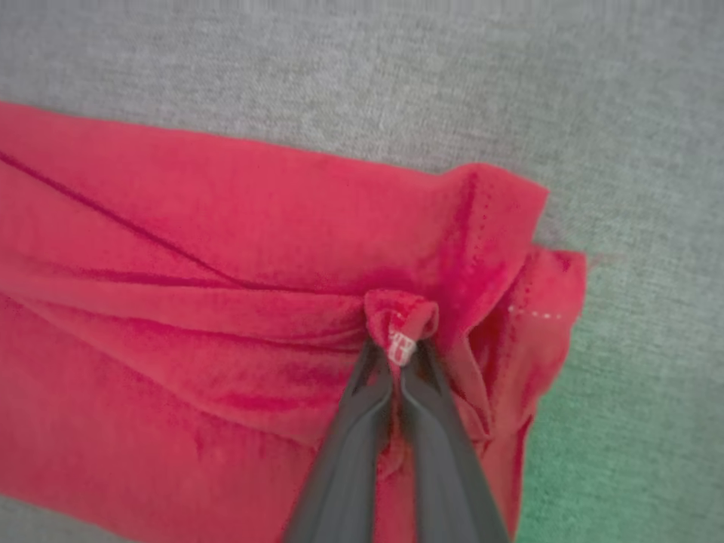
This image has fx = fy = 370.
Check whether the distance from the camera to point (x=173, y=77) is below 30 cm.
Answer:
yes
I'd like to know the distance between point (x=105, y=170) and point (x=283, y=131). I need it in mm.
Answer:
50 mm
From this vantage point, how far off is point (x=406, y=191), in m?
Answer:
0.091 m
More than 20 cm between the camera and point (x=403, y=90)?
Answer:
no
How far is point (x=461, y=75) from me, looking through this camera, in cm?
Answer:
9.9 cm
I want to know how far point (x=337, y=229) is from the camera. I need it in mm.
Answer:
94 mm
